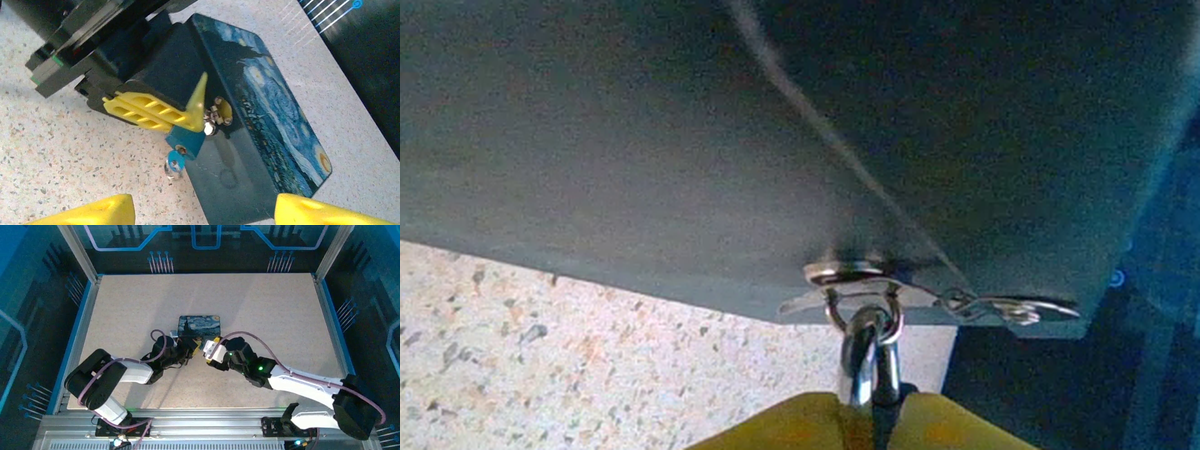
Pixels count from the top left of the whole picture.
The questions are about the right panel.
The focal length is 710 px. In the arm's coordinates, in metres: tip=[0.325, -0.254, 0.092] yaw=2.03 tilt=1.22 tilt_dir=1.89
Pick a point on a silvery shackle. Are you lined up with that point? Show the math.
Silvery shackle: pixel (860, 357)
Where the gripper would land if it went straight down: (418, 284)
Offset right in the picture: about -0.002 m
Offset up in the picture: about 0.018 m (measured parallel to the ground, though from here the point appears below the landing spot)
Picture right, in the arm's axes = (cos(yaw), sin(yaw)) = (cos(2.03), sin(2.03)) = (-0.443, 0.896)
Picture up, in the arm's axes = (-sin(yaw), cos(yaw)) = (-0.896, -0.443)
Move = offset right * picture right + offset up * picture up = -0.002 * (-0.443, 0.896) + 0.018 * (-0.896, -0.443) = (-0.015, -0.010) m
New position = tip + move = (0.325, -0.254) + (-0.015, -0.010) = (0.310, -0.264) m
Distance to move = sqrt((-0.015)^2 + (-0.010)^2) = 0.018 m
Lined up (within 0.02 m)? 0.018 < 0.02, so yes
